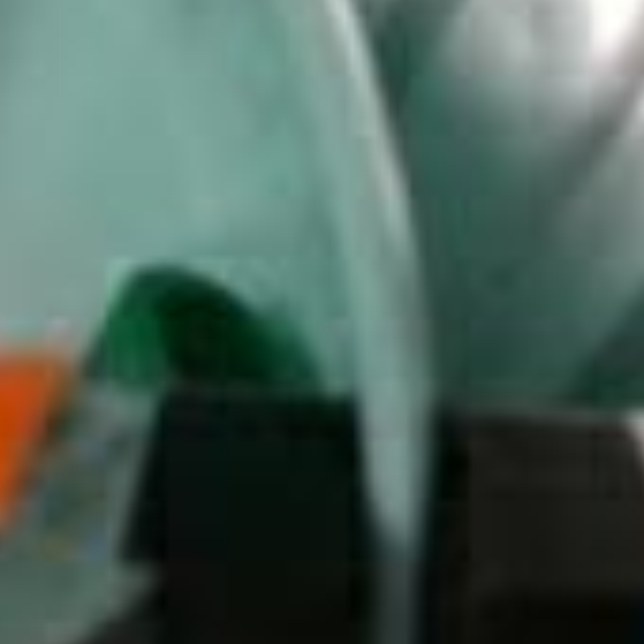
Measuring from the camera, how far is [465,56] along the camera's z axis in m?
0.147

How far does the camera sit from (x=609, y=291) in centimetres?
14.9

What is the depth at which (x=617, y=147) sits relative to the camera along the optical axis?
0.145 m

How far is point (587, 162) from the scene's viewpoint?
14.7 centimetres

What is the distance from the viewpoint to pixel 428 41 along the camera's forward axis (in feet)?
0.485

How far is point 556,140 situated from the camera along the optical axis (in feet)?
0.481

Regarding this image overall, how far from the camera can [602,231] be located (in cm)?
14.8

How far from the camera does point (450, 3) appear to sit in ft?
0.479

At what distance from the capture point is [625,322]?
0.149m
